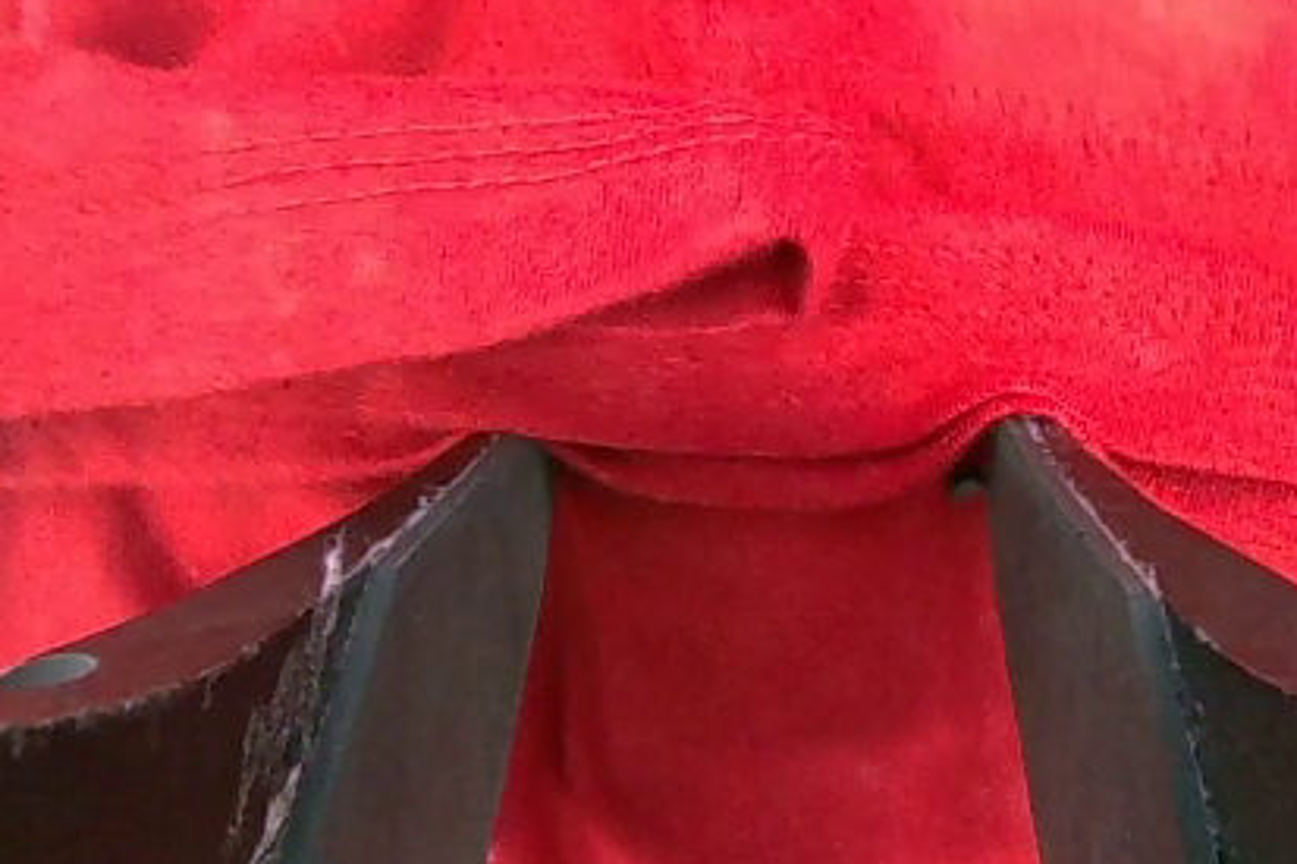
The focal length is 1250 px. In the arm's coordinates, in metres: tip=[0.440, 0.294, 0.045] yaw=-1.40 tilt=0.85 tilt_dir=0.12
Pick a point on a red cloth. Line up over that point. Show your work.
Red cloth: pixel (745, 4)
Going straight down, the gripper lands at: (766, 433)
Gap right in the picture ≈ -0.002 m
Gap up in the picture ≈ 0.049 m
Picture right, in the arm's axes = (cos(yaw), sin(yaw)) = (cos(-1.40), sin(-1.40)) = (0.170, -0.985)
Picture up, in the arm's axes = (-sin(yaw), cos(yaw)) = (0.985, 0.170)
Move = gap right × picture right + gap up × picture up = -0.002 × (0.170, -0.985) + 0.049 × (0.985, 0.170) = (0.048, 0.010) m
Goal = tip + move = (0.440, 0.294) + (0.048, 0.010) = (0.488, 0.304) m
Distance to move = √(0.048² + 0.010²) = 0.049 m
Lined up to begin with (within 0.02 m)? 0.049 ≥ 0.02, so no
